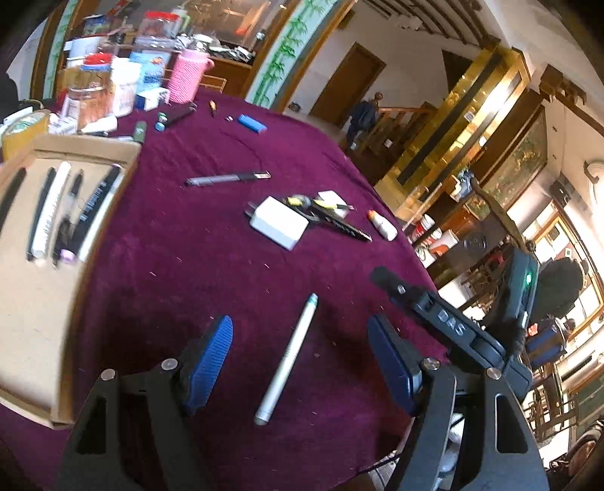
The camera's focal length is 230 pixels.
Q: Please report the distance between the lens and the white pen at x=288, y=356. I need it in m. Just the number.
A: 0.184
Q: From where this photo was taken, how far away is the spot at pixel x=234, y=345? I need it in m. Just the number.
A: 0.175
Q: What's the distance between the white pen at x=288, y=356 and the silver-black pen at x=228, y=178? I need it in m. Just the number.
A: 0.251
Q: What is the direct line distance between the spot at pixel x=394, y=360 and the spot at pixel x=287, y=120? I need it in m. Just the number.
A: 0.768
